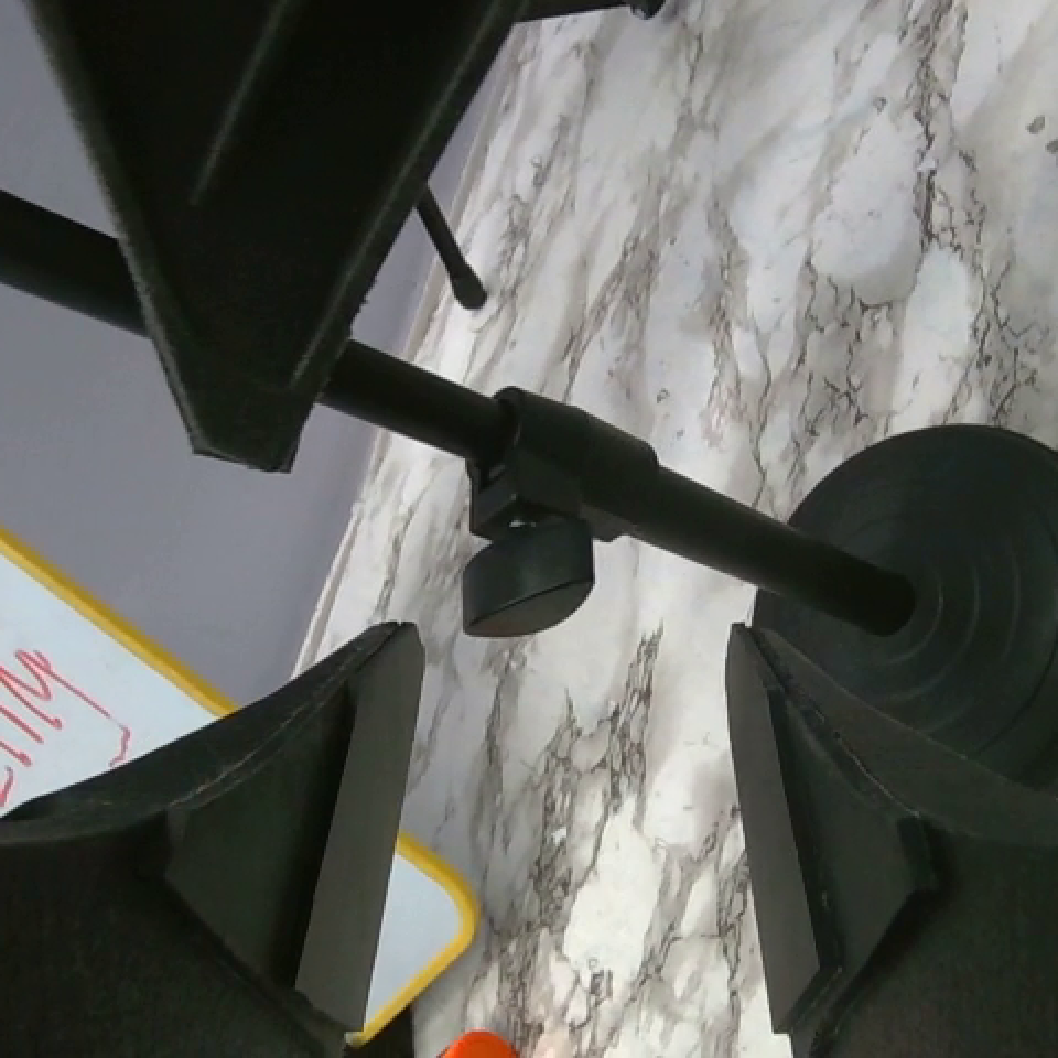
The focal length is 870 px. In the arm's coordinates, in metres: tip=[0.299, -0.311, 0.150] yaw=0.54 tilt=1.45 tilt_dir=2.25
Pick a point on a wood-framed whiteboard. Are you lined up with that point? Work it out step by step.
Wood-framed whiteboard: at (34, 693)
Where the gripper would land if it went straight down: (572, 649)
Error right in the picture ≈ -0.268 m
Error up in the picture ≈ 0.052 m (as if seen from straight overhead; perspective puts the point's pixel below the landing spot)
Picture right, in the arm's axes = (cos(yaw), sin(yaw)) = (cos(0.54), sin(0.54)) = (0.858, 0.514)
Picture up, in the arm's axes = (-sin(yaw), cos(yaw)) = (-0.514, 0.858)
Move = error right · picture right + error up · picture up = -0.268 · (0.858, 0.514) + 0.052 · (-0.514, 0.858) = (-0.257, -0.093) m
Target = tip + move = (0.299, -0.311) + (-0.257, -0.093) = (0.042, -0.404) m
Distance to move = √((-0.257)² + (-0.093)²) = 0.273 m
Lined up (within 0.02 m)? 0.273 ≥ 0.02, so no
